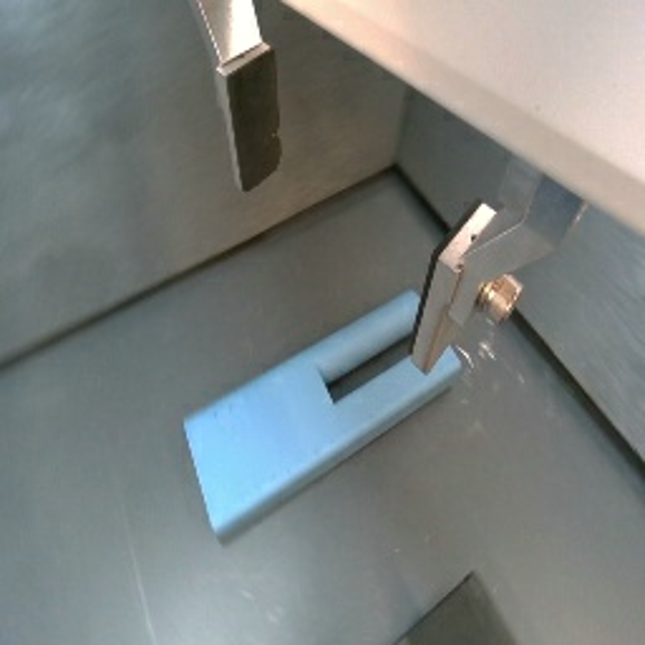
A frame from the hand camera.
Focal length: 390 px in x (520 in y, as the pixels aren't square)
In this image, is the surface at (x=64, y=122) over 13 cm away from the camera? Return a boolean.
True
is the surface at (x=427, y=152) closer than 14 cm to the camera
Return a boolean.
False
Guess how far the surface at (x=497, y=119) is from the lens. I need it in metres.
Close to 0.068 m.
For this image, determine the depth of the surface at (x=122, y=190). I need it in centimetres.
About 24.8 cm.
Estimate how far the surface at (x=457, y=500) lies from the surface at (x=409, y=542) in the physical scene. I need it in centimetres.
About 3.3 cm apart.
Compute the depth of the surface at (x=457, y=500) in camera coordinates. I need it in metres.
It's 0.211 m away.
